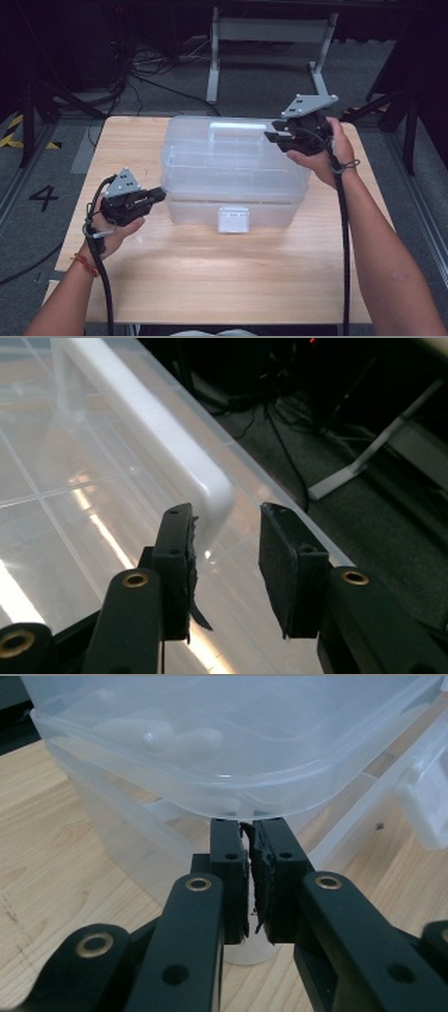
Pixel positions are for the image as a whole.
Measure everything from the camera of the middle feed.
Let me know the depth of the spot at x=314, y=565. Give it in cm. 7.5cm
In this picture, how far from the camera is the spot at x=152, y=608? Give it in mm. 60mm
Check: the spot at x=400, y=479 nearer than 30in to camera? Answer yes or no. No
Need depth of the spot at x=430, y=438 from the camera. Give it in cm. 142.1cm
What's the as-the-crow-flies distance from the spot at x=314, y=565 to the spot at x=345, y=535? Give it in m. 1.439m
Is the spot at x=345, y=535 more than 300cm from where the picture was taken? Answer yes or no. No
